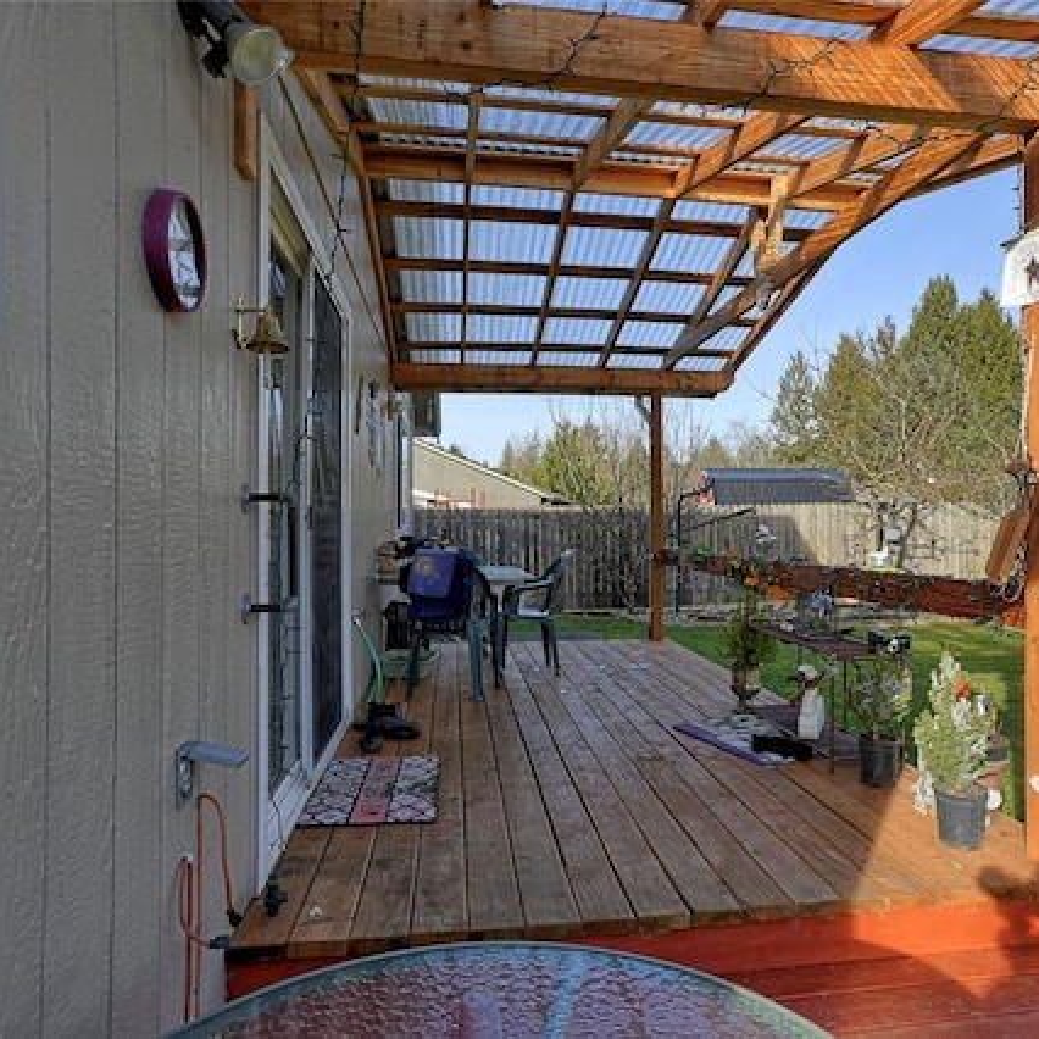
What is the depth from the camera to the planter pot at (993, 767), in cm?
288.5
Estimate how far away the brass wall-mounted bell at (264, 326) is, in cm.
204.9
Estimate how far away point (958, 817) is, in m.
2.555
